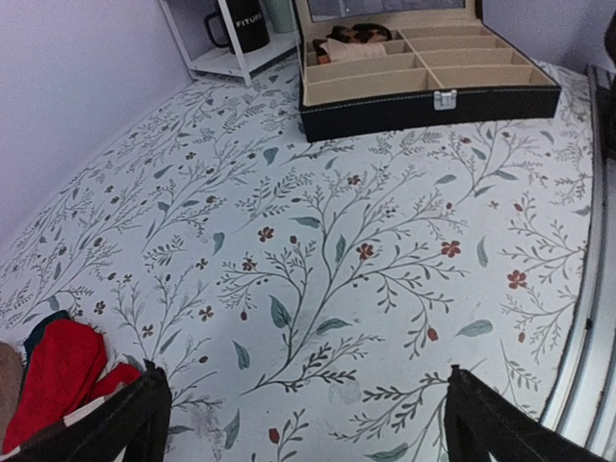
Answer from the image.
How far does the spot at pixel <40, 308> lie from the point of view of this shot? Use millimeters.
The spot at pixel <40, 308> sits about 314mm away.

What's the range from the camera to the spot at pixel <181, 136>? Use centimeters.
Around 47.5cm.

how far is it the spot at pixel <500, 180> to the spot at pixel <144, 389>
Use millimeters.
It's about 335mm.

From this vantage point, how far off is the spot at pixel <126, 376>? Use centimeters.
Its depth is about 23.1cm.

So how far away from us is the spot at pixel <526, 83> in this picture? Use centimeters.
Roughly 35.8cm from the viewpoint.

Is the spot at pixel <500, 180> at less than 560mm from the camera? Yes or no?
Yes.

